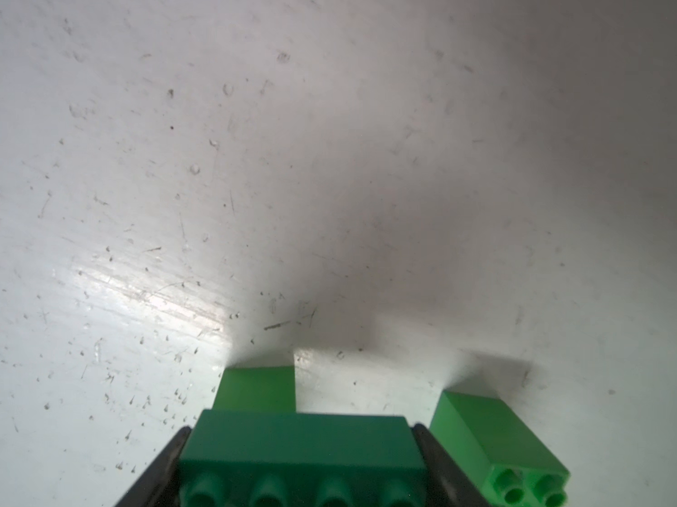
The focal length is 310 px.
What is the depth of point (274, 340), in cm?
13.3
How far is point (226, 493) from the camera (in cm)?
7.3
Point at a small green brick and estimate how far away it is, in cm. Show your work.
Location: (255, 390)
Endpoints: (216, 391), (294, 389)
Apparent size = √((294 - 216)² + (391 - 389)²) = 78 px
Physical size ≈ 3.1 cm
Depth = focal length · physical size / apparent size = 310 · 3.1 / 78 = 12.3 cm
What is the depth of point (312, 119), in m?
0.11
